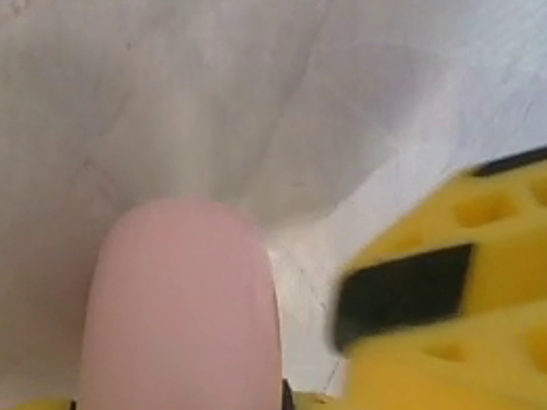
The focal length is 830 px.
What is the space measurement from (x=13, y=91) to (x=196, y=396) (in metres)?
0.040

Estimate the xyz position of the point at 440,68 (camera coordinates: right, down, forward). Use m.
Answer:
(0.041, -0.034, 0.208)

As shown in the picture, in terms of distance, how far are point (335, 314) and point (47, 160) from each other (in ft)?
0.192

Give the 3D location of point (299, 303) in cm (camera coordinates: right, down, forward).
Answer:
(0.5, 2.0, 17.3)

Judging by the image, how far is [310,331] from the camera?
7.12 inches

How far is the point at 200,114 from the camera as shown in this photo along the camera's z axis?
12.3cm

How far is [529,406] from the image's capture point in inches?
3.90

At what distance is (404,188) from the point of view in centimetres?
20.8

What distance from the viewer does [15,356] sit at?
102mm

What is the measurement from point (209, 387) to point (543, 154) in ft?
0.324

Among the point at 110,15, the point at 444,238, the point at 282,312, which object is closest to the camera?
the point at 110,15

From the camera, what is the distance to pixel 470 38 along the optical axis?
0.726 ft

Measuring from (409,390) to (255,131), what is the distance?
0.049 m

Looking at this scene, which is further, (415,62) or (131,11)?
(415,62)

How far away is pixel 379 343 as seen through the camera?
117 millimetres

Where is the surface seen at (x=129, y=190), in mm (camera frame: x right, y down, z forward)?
(-20, -2, 113)

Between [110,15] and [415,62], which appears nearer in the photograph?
[110,15]

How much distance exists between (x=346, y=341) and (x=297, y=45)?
0.165ft

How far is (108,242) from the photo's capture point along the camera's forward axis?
0.088m

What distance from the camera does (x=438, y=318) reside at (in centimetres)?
13.8

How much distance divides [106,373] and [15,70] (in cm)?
3.5

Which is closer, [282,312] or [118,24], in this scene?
[118,24]

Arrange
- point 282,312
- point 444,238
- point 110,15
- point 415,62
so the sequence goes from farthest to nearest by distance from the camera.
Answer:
point 415,62, point 282,312, point 444,238, point 110,15
